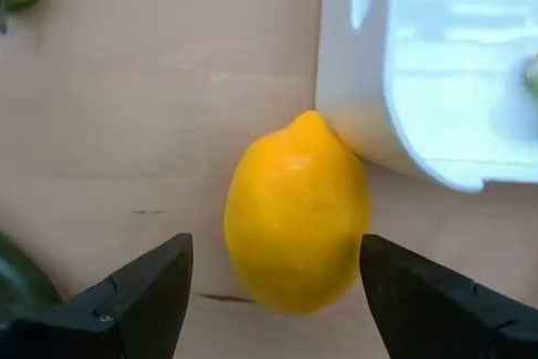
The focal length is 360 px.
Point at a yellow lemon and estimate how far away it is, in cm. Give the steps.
Location: (296, 210)
Endpoints: (255, 143), (342, 293)
Apparent size = √((342 − 255)² + (293 − 143)²) = 173 px
True size ≈ 5.9 cm
Depth = focal length × true size ÷ apparent size = 360 × 5.9 ÷ 173 = 12.3 cm
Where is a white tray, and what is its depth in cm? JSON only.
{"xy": [362, 105], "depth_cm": 11.0}
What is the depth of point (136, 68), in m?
0.15
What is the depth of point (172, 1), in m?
0.15
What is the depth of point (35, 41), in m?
0.15
